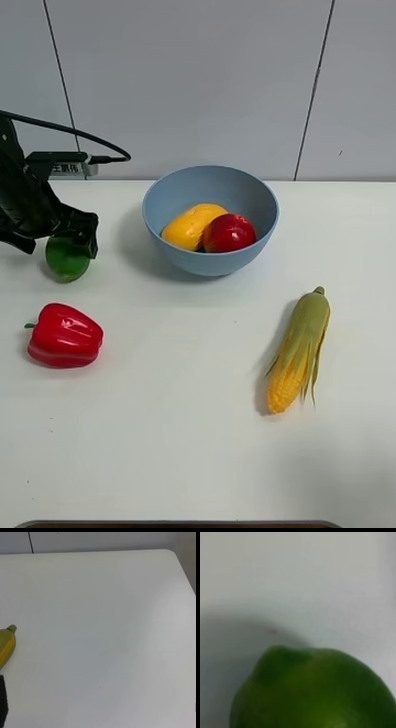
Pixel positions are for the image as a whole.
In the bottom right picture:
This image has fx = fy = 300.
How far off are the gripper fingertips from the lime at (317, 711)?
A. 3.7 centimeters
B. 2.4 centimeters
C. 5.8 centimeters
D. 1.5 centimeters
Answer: A
